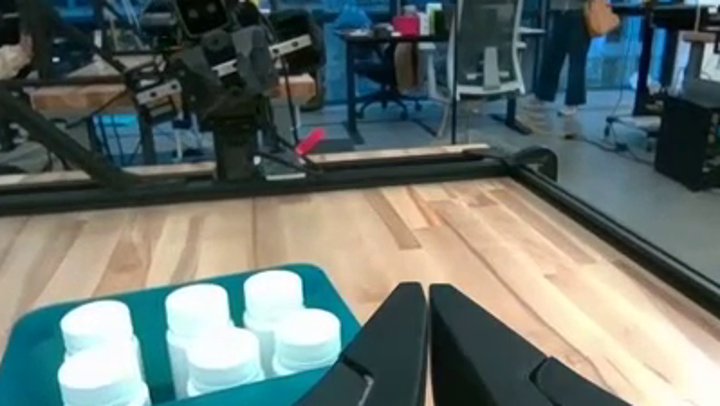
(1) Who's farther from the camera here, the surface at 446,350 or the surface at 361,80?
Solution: The surface at 361,80
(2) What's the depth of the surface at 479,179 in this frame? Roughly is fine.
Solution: 0.8 m
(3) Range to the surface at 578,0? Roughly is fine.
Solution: 4.1 m
